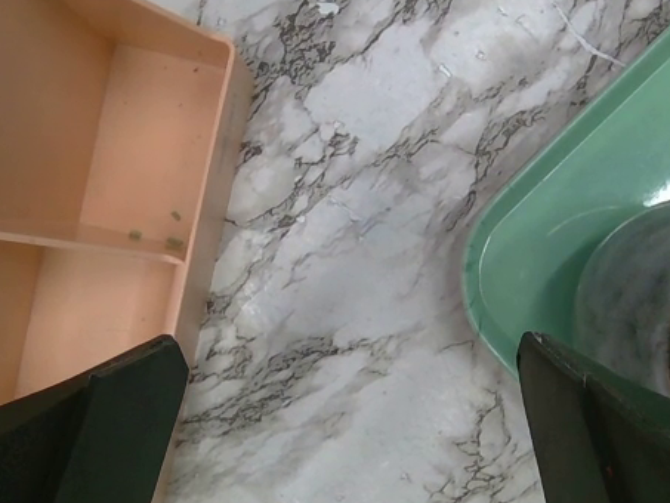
Seen from the camera, the point at x=348, y=9 lies at a depth of 10.0 inches.
From where the picture was taken, the point at x=503, y=417 is about 10.1 inches away.
Seen from the camera, the point at x=655, y=142 lies at a depth of 9.7 inches.
Relative to the camera, the point at x=64, y=45 sits at a depth of 8.6 inches.
